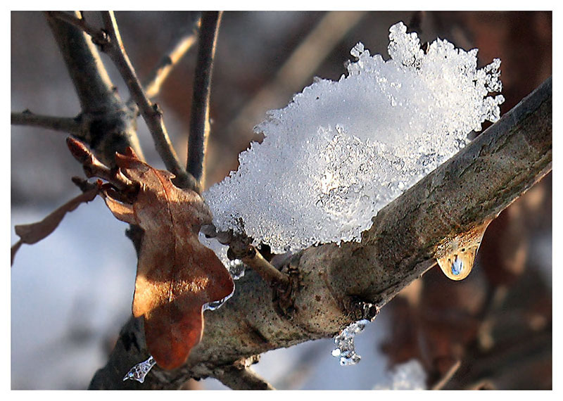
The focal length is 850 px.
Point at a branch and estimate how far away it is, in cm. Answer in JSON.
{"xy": [364, 261], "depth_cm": 15.4}
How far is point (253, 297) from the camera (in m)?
0.171
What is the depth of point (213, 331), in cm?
17.9
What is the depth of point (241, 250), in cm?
14.9
